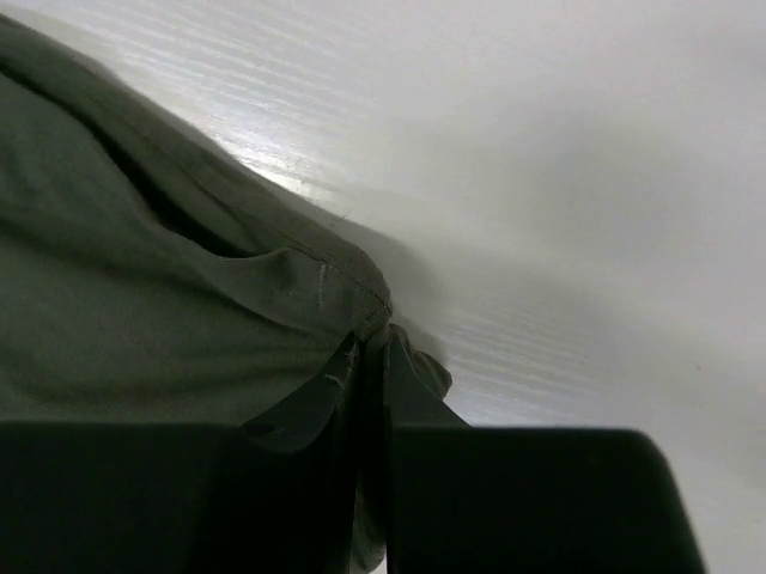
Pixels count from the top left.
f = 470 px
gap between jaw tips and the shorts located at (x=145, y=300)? Around 7.7 centimetres
